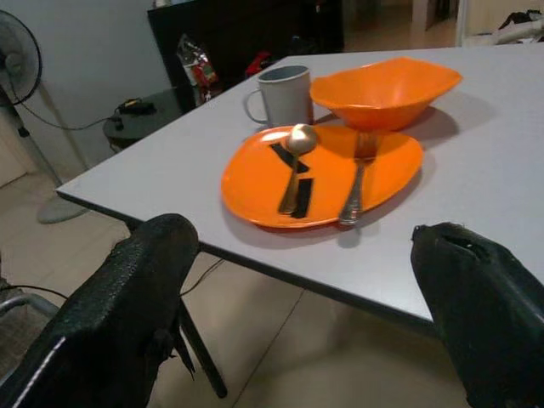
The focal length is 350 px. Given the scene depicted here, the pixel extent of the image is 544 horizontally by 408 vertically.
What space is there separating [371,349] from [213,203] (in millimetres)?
709

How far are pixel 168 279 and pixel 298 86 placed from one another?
1.496 feet

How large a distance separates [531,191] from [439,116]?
193 mm

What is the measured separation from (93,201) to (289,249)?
1.025 feet

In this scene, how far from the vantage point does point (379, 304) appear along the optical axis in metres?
0.255

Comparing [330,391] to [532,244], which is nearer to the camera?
[532,244]

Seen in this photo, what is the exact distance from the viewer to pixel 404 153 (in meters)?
0.396

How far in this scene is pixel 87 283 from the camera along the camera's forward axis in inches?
2.62

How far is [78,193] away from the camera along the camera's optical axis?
516 mm

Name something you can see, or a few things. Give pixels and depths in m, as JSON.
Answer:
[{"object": "fork", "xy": [357, 177], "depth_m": 0.366}, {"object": "spoon", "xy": [295, 146], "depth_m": 0.454}]

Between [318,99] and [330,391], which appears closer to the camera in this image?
[318,99]

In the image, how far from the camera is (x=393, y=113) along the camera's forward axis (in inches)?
16.39

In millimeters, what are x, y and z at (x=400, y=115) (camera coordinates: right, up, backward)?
(154, 108, -423)

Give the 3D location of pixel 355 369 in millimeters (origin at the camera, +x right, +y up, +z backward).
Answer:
(205, -422, -878)

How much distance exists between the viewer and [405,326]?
247 mm

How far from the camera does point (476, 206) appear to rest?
0.322 metres

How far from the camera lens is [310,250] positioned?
317 mm

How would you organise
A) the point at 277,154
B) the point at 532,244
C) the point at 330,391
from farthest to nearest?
the point at 330,391
the point at 277,154
the point at 532,244
